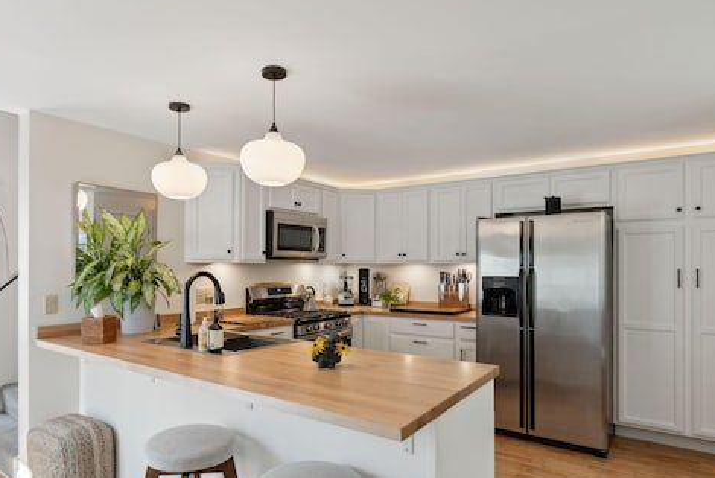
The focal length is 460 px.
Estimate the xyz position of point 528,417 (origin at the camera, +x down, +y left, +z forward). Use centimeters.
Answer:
(147, -139, 379)

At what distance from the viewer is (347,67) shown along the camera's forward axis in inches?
91.5

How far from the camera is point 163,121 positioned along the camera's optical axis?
3.07 metres

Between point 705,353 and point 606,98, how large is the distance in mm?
2212

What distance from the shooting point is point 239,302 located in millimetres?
4306

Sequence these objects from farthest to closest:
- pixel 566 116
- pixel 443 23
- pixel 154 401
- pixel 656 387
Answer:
pixel 656 387 → pixel 566 116 → pixel 154 401 → pixel 443 23

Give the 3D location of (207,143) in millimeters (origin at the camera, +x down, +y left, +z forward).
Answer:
(-772, 1232, 3681)

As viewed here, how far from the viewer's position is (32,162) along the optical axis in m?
2.74

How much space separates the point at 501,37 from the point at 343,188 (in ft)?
11.8

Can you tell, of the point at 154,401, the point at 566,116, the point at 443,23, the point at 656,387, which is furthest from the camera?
the point at 656,387

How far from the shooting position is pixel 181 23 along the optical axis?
6.09 feet

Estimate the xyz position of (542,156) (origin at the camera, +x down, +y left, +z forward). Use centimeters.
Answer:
(-73, -164, 427)

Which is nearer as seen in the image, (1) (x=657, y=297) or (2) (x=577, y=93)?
(2) (x=577, y=93)

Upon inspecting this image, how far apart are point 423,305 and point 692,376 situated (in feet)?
7.91

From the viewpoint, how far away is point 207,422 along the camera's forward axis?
216 centimetres

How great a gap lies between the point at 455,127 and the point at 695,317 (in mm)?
2376

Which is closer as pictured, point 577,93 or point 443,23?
point 443,23

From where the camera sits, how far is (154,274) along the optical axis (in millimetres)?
2812

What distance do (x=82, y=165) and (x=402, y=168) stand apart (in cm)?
290

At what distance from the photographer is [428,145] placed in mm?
3863

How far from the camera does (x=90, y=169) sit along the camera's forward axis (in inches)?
121

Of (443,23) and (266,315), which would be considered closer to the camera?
(443,23)

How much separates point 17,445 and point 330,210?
11.5 ft
